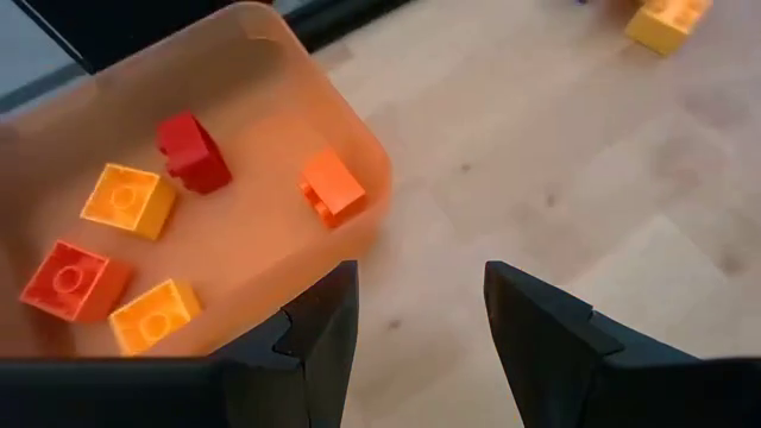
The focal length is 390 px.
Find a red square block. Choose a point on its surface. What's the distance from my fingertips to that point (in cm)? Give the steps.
Where the fingertips would meet: pixel (419, 285), depth ≈ 11.0 cm
Red square block: pixel (75, 287), depth ≈ 18.3 cm
Ahead = object depth − fingertip depth = 18.3 − 11.0 = 7.3 cm
Right of the fingertips ≈ -15.8 cm
Down from the fingertips ≈ 1.4 cm
Total distance = √(ahead² + right² + down²) = √(7.3² + (-15.8)² + 1.4²) = 17.5 cm
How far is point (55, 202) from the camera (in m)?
0.211
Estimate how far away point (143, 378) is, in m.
0.035
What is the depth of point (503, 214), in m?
0.216
